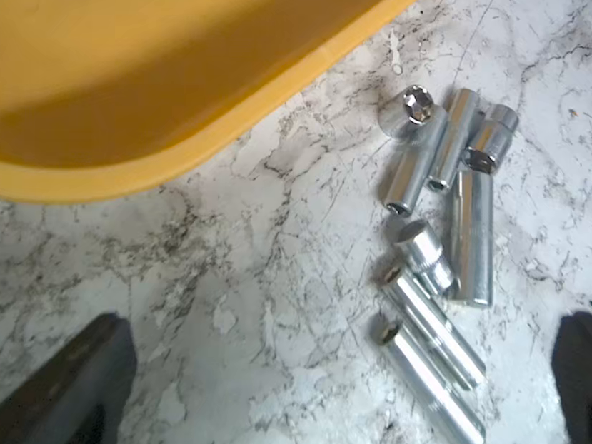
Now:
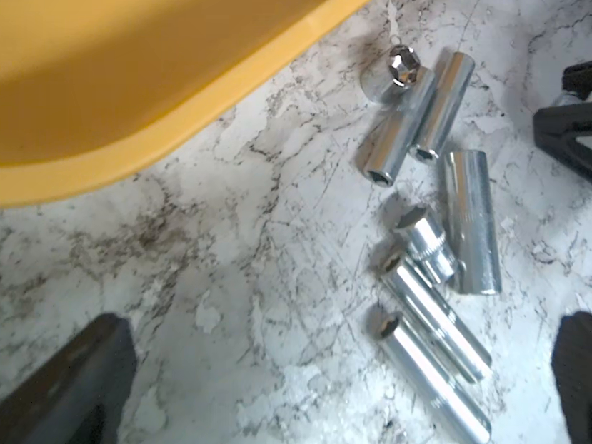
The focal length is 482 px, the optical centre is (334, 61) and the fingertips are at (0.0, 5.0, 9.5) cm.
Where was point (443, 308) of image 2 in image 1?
[440, 318]
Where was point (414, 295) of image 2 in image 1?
[413, 306]
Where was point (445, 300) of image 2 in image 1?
[442, 311]
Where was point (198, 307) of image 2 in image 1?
[215, 309]
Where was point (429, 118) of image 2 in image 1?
[440, 150]
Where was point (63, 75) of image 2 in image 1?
[100, 95]
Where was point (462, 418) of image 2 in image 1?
[458, 422]
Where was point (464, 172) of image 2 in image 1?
[466, 193]
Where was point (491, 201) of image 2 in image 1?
[488, 218]
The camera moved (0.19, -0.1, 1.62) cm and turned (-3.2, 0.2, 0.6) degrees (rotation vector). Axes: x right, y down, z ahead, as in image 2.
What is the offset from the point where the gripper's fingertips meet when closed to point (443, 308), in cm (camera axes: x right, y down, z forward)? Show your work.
In image 1: (440, 318)
Lens distortion: small
Without the rotation = (440, 318) rotated by (3.2, -0.2, -0.6) degrees = (438, 283)
Parallax in y = 283 - 308 = -25 px
Pixels from centre = 283 - 61 = 222 px
Depth = (focal length * move down - pixels from centre * move ahead) / parallax = (482 * (-0.1) - 222 * 1.62) / (-25) = (-48.2 - 359.64) / (-25) = -407.84 / (-25) = 16.3 cm
Right of the camera ≈ 3.7 cm
Down from the camera ≈ 7.8 cm
Offset = (right, down, depth) - fingertips = (3.7, 7.8, 16.3) - (0.0, 5.0, 9.5) = (3.7, 2.8, 6.8) cm
Between the fingers? no
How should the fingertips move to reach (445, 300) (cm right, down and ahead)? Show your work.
In image 1: (442, 311)
Lens distortion: small, but non-square pixels can throw off triangulation
Depth ≈ 15.8 cm
Right of the camera ≈ 3.6 cm
Down from the camera ≈ 7.4 cm
Offset = (right, down, depth) - fingertips = (3.6, 7.4, 15.8) - (0.0, 5.0, 9.5) = (3.6, 2.4, 6.3) cm
Between the fingers? no
